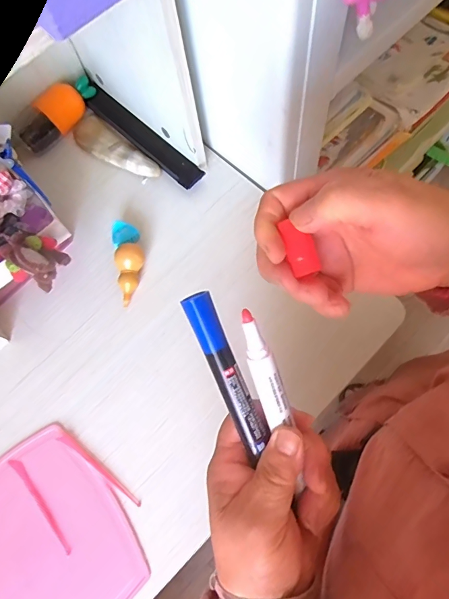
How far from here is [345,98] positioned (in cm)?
61.4

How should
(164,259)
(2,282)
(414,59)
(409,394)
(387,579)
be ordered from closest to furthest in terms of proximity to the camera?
(387,579), (409,394), (2,282), (164,259), (414,59)

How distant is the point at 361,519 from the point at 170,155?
16.78 inches

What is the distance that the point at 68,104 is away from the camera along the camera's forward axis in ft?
1.70

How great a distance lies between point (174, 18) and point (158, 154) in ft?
0.63

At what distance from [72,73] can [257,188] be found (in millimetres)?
284

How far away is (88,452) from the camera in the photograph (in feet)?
1.32

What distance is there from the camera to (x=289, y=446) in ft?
0.71

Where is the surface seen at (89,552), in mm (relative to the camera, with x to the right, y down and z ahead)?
(-123, 230, 375)

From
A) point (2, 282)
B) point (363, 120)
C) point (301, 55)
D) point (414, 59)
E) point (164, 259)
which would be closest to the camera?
point (301, 55)

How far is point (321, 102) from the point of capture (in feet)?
1.36

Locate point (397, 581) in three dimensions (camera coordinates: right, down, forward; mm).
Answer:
(79, 129, 189)

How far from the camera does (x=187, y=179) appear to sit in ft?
1.62

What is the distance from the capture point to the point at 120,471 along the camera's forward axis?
0.40 m

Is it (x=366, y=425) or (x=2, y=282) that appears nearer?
(x=366, y=425)

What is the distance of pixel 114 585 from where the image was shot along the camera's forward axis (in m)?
0.36

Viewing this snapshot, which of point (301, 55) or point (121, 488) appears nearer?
point (301, 55)

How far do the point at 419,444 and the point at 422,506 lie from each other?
0.05 m

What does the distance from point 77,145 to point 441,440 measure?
51.2 cm

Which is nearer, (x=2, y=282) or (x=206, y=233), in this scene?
(x=2, y=282)

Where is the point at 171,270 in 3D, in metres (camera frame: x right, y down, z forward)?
(-0.059, -0.032, 0.460)

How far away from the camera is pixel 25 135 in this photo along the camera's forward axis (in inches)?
20.01
